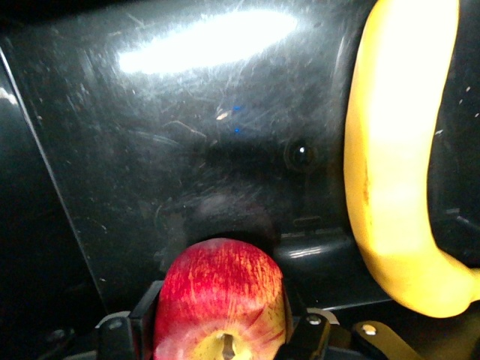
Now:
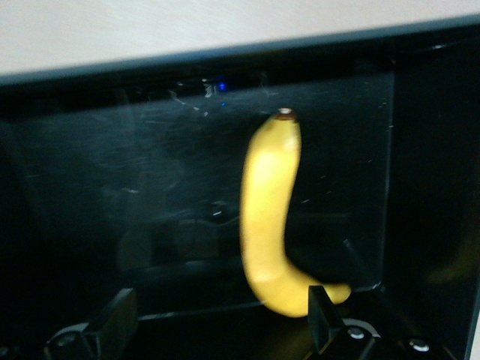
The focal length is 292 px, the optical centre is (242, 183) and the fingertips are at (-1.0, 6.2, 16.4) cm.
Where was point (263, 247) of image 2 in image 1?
[401, 191]
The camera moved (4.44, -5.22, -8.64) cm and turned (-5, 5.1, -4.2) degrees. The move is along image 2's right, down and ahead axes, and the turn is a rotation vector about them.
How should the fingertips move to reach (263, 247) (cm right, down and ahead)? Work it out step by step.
Same point in image 1: (401, 191)
Lens distortion: small
Without the rotation = (401, 191) rotated by (5, -5.1, 4.2) degrees = (369, 176)
Disparity in x = 369 - 263 = 106 px
Pixels from centre = 369 - 242 = 127 px
Depth = (focal length * move right - pixels from centre * move ahead) / disparity = (292 * 4.44 - 127 * (-8.64)) / 106 = (1296.48 - (-1097.28)) / 106 = 2393.76 / 106 = 22.6 cm
Right of the camera = (x - centre x) * depth / focal length = (263 - 242) * 22.6 / 292 = 1.6 cm
Down from the camera = (y - centre y) * depth / focal length = (247 - 183) * 22.6 / 292 = 5.0 cm
From the fingertips = (right, down, depth) - fingertips = (1.6, 5.0, 22.6) - (-1.0, 6.2, 16.4) = (2.6, -1.2, 6.2) cm
Between the fingers? no
